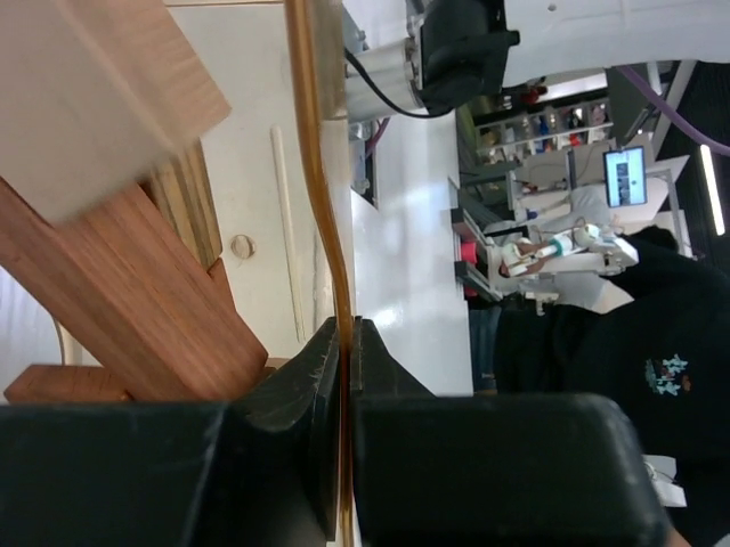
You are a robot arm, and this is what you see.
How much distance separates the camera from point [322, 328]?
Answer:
around 13.0 centimeters
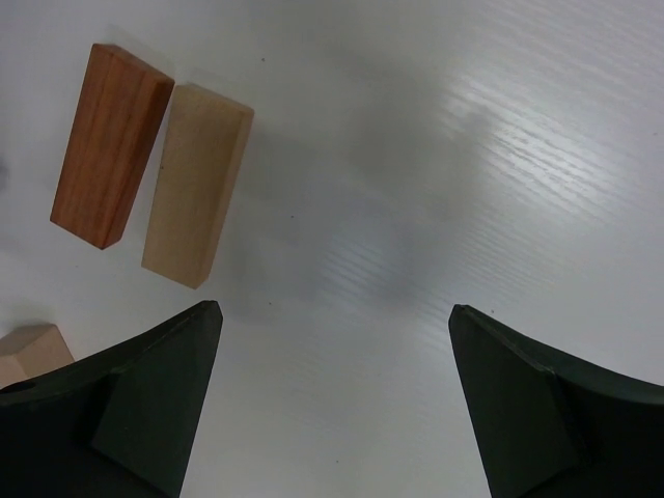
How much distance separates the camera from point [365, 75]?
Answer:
around 16.2 centimeters
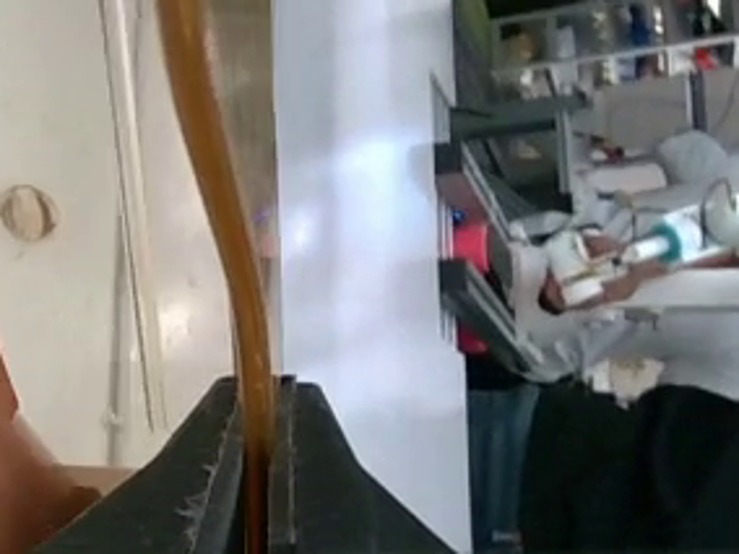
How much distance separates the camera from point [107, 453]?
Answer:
around 34.0 centimeters
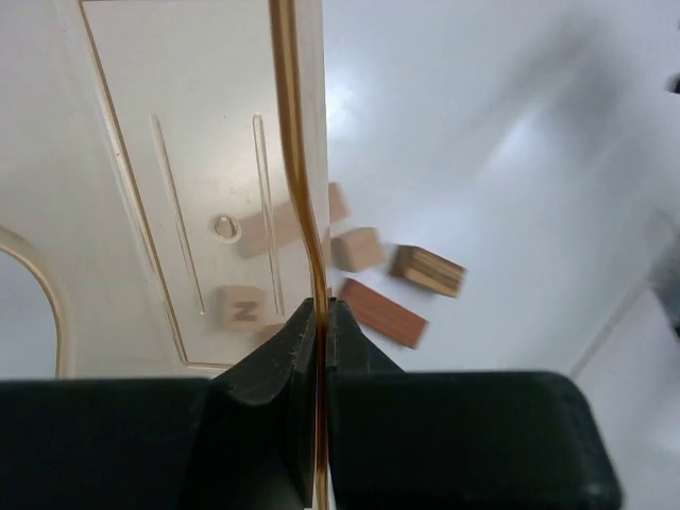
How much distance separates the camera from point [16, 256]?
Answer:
around 26.7 centimeters
